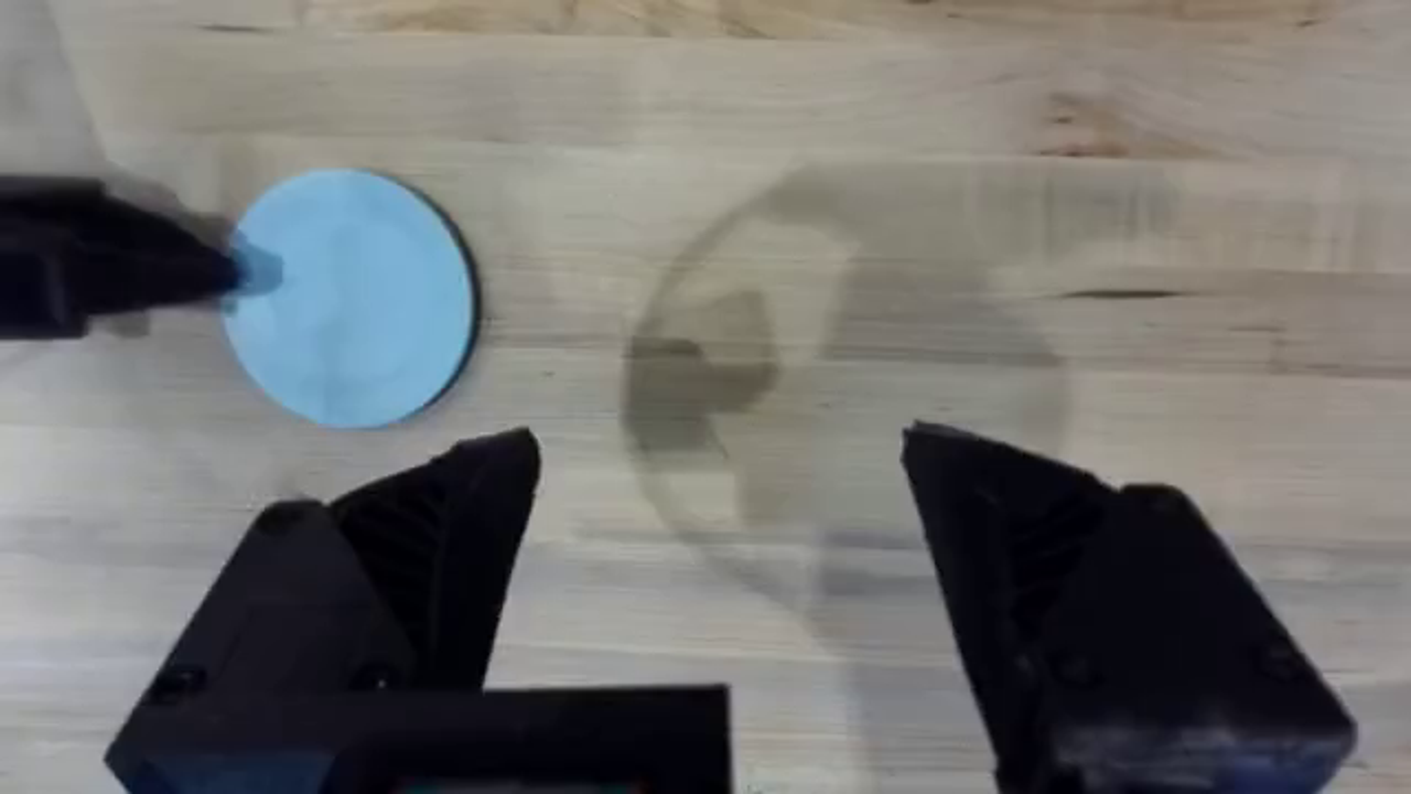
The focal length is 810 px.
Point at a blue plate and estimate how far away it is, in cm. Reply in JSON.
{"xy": [349, 316], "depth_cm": 36.4}
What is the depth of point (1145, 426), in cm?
36.4
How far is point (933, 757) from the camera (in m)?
0.392
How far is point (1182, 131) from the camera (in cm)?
34.4
